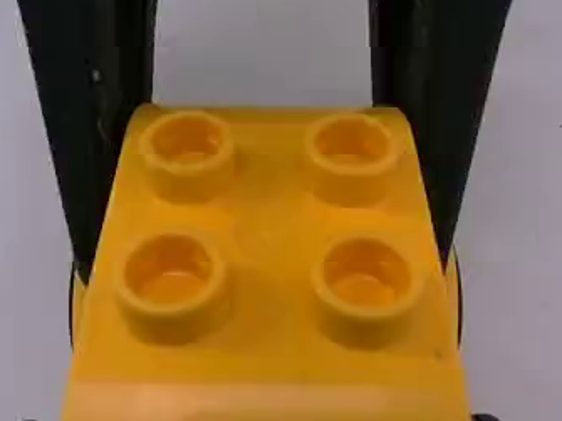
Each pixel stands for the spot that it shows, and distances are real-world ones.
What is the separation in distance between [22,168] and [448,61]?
0.364ft

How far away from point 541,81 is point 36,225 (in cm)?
13.3

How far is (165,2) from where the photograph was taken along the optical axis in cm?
20.2

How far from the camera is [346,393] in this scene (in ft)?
0.192

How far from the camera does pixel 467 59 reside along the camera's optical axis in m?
0.075

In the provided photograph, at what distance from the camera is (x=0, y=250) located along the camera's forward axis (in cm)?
13.5

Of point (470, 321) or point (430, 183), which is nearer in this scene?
point (430, 183)

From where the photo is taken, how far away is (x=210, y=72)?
178 mm

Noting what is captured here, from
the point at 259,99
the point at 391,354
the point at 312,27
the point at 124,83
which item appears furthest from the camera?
the point at 312,27

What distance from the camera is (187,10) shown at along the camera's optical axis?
19.9cm

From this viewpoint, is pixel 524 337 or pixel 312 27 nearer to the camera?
pixel 524 337

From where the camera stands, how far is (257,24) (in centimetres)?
19.4

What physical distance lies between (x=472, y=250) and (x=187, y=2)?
0.118m

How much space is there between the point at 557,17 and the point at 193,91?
0.368 feet

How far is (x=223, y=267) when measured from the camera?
0.063 m

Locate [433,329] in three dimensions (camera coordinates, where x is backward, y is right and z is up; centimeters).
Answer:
(-6.3, 1.4, -1.1)

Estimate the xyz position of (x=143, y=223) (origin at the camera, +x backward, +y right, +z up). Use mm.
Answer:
(-68, -14, -1)

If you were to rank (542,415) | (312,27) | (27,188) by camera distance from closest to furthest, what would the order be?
1. (542,415)
2. (27,188)
3. (312,27)

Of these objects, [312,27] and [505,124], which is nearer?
[505,124]

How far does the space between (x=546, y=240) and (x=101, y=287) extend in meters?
0.106

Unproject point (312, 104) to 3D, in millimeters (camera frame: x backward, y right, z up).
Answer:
(-169, 8, 27)

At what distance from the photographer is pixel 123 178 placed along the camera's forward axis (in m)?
0.072
